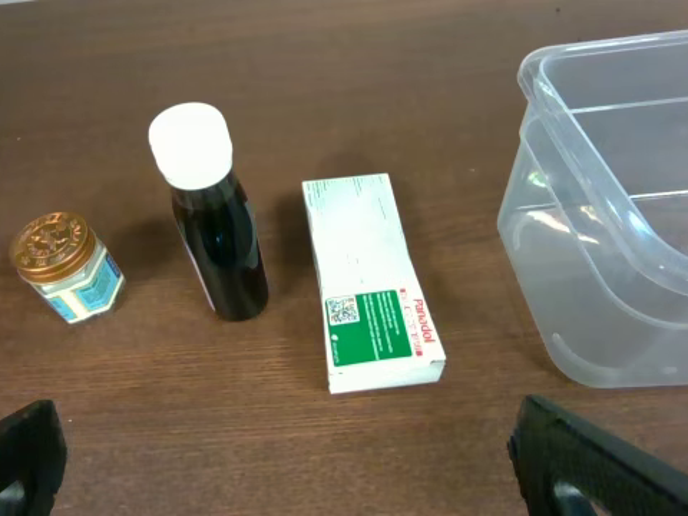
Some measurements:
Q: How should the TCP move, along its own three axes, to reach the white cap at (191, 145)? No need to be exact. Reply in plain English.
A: The arm brings its fingertips to the white cap at (191, 145) by translating the gripper 4 centimeters to the left, 3 centimeters up and 10 centimeters forward.
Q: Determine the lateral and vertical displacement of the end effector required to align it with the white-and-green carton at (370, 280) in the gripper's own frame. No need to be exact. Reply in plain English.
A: Aligning the claw with the white-and-green carton at (370, 280) in the gripper's frame takes 4 centimeters to the right and 4 centimeters down.
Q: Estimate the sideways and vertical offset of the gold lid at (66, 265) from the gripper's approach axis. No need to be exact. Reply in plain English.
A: The sideways and vertical offset from the gripper's axis to the gold lid at (66, 265) is 11 centimeters to the left and 3 centimeters down.
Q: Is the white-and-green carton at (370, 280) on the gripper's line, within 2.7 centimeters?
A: No
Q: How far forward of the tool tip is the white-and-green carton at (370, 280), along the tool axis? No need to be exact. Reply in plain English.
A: To be level with the white-and-green carton at (370, 280), the gripper must still advance 13 centimeters.
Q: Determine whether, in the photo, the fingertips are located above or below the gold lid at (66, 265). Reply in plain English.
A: In the photo, the fingertips are below the gold lid at (66, 265).
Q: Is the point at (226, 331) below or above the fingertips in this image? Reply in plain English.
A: The point at (226, 331) appears above the fingertips in the image.
